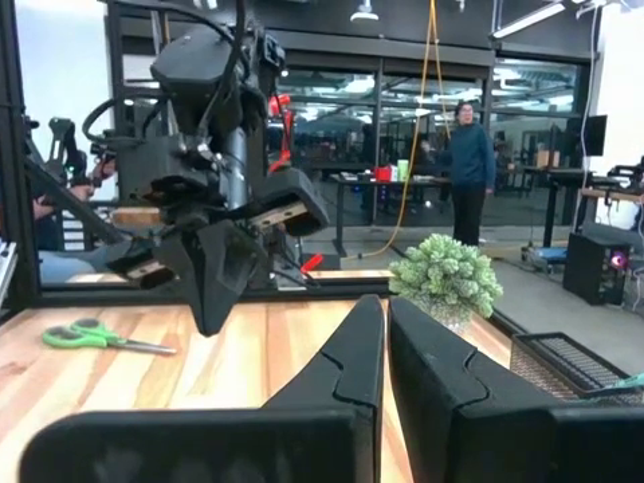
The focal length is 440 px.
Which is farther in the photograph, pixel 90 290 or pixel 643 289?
pixel 643 289

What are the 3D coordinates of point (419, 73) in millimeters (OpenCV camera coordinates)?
(1079, -1859, 4720)

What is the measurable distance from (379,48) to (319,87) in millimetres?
762

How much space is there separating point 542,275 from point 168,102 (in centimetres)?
407.5

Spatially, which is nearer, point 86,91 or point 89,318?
point 89,318

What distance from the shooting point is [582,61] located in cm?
476.8

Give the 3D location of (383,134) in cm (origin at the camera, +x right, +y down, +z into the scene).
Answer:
(68.6, -118.7, 480.1)

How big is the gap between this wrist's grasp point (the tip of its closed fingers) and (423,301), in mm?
477

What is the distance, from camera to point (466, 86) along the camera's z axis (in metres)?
4.781

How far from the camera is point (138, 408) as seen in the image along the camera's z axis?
18.22 inches

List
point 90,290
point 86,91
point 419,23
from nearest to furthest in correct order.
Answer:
1. point 90,290
2. point 86,91
3. point 419,23

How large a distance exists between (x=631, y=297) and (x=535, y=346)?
3334 millimetres

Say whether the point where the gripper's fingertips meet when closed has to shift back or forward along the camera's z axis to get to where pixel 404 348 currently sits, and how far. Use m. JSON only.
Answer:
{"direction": "back", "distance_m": 0.022}

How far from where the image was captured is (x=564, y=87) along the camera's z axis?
4809mm

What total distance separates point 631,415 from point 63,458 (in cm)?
4.7

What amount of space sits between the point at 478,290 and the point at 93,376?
467mm

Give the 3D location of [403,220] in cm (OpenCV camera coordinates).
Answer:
(94.0, -24.2, 496.3)

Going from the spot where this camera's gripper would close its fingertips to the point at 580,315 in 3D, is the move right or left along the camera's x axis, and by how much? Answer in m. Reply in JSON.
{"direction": "right", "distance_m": 1.764}

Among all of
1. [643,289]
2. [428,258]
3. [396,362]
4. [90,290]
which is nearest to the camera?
[396,362]

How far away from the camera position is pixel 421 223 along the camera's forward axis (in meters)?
4.966

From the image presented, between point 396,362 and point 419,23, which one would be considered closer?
point 396,362

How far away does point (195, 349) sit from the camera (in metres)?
0.578

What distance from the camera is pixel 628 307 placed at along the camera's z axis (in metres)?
2.996

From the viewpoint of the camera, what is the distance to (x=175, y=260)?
34.8 centimetres

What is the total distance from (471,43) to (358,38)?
1.275m

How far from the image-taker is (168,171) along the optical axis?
12.30 inches

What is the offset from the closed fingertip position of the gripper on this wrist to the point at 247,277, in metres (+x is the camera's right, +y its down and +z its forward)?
(-0.078, 0.011, 0.249)
